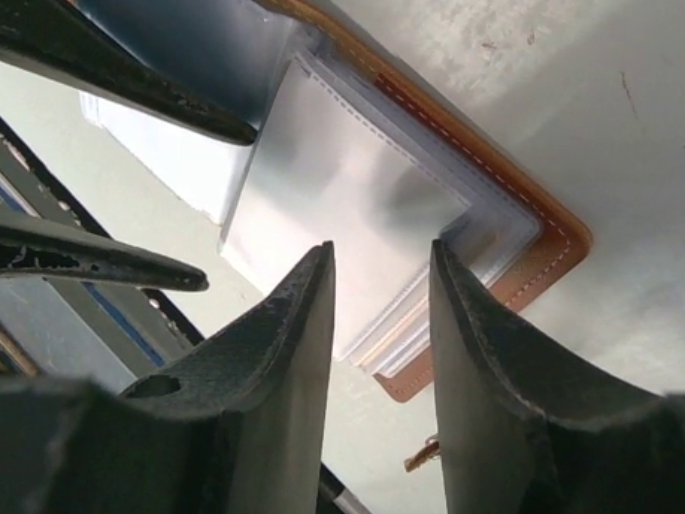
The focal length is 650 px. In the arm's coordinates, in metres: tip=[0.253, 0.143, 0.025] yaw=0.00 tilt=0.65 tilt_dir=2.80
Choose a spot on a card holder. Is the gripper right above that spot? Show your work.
Card holder: pixel (370, 174)
Where the gripper would land: (401, 237)
Error right in the picture ≈ -0.009 m
Error up in the picture ≈ 0.016 m
Picture right, in the arm's axes = (cos(yaw), sin(yaw)) = (cos(0.00), sin(0.00)) = (1.000, 0.000)
Picture up, in the arm's axes = (-sin(yaw), cos(yaw)) = (0.000, 1.000)
Move = error right * picture right + error up * picture up = -0.009 * (1.000, 0.000) + 0.016 * (0.000, 1.000) = (-0.009, 0.016) m
Target = tip + move = (0.253, 0.143) + (-0.009, 0.016) = (0.244, 0.159) m
Distance to move = sqrt((-0.009)^2 + 0.016^2) = 0.018 m
Lined up (within 0.02 m)? 0.018 < 0.02, so yes
